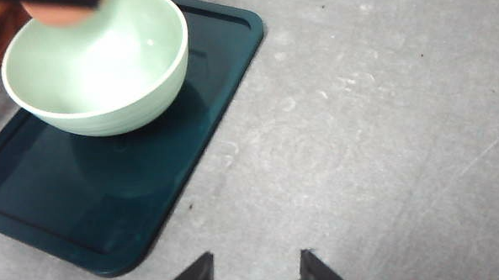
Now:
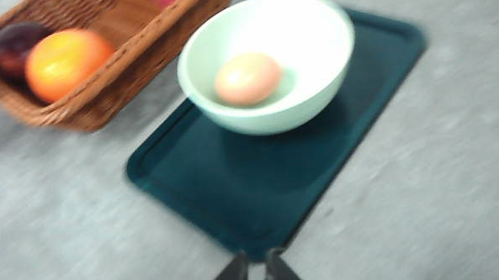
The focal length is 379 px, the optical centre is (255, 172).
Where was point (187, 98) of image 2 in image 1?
[21, 108]
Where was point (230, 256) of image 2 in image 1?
[89, 276]
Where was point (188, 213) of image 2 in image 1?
[33, 235]
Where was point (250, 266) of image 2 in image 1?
[111, 279]
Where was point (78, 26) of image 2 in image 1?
out of view
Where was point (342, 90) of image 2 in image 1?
[189, 81]
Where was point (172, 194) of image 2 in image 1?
[13, 218]
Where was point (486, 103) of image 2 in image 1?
[322, 80]
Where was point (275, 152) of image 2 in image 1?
[128, 153]
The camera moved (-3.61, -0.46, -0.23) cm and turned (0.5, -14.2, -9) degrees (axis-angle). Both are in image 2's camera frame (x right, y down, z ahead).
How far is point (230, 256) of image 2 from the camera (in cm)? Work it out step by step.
Match in image 1: (89, 276)
Lens distortion: small
Corrected for the turn = (89, 276) rotated by (-0.5, 14.2, 9) degrees = (178, 253)
Parallax in x = 178 - 230 = -52 px
Pixels from centre = 178 - 255 = -77 px
Depth = (focal length * move right - pixels from centre * move ahead) / parallax = (379 * (-3.61) - (-77) * (-0.23)) / (-52) = (-1368.19 - 17.71) / (-52) = -1385.9 / (-52) = 26.7 cm
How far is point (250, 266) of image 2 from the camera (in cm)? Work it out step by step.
Match in image 1: (111, 279)
Lens distortion: small
Corrected for the turn = (111, 279) rotated by (-0.5, 14.2, 9) degrees = (197, 260)
Parallax in x = 197 - 250 = -53 px
Pixels from centre = 197 - 255 = -58 px
Depth = (focal length * move right - pixels from centre * move ahead) / parallax = (379 * (-3.61) - (-58) * (-0.23)) / (-53) = (-1368.19 - 13.34) / (-53) = -1381.53 / (-53) = 26.1 cm
